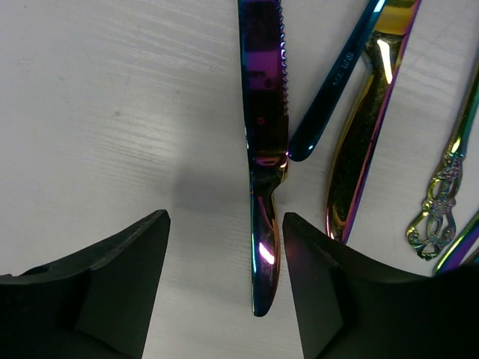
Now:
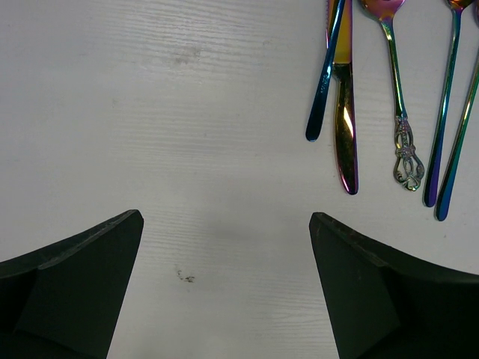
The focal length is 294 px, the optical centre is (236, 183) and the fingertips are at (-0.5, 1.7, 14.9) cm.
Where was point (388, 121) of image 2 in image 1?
[430, 157]
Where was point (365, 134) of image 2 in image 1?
[383, 172]
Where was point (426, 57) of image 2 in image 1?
out of view
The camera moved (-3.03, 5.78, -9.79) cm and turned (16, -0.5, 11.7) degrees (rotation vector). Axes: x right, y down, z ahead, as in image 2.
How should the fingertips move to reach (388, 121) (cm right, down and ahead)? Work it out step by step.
In image 1: (430, 157)
Lens distortion: small
Without the rotation = (430, 157) rotated by (-16, 0.5, -11.7) degrees = (432, 200)
Parallax in y = 200 - 121 = 79 px
Pixels from centre = 200 - 183 = 17 px
Depth = (focal length × move down - pixels from centre × move ahead) / parallax = (294 × 5.78 - 17 × (-9.79)) / 79 = (1699.32 - (-166.43)) / 79 = 1865.75 / 79 = 23.6 cm
Right of the camera ≈ 12.3 cm
Down from the camera ≈ -5.1 cm
From the fingertips = (right, down, depth) - fingertips = (12.3, -5.1, 23.6) - (-0.5, 1.7, 14.9) = (12.8, -6.8, 8.7) cm
Is that point where the fingertips would close? no
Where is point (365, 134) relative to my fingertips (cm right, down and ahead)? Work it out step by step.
In image 1: (383, 172)
Lens distortion: small
Without the rotation = (383, 172) rotated by (-16, 0.5, -11.7) degrees = (391, 224)
Parallax in y = 224 - 134 = 90 px
Pixels from centre = 224 - 183 = 41 px
Depth = (focal length × move down - pixels from centre × move ahead) / parallax = (294 × 5.78 - 41 × (-9.79)) / 90 = (1699.32 - (-401.39)) / 90 = 2100.71 / 90 = 23.3 cm
Right of the camera = (x - centre x) × depth / focal length = (365 - 236) × 23.3 / 294 = 10.2 cm
Down from the camera = (y - centre y) × depth / focal length = (134 - 183) × 23.3 / 294 = -3.9 cm
From the fingertips = (right, down, depth) - fingertips = (10.2, -3.9, 23.3) - (-0.5, 1.7, 14.9) = (10.7, -5.6, 8.4) cm
Is that point where the fingertips would close? no
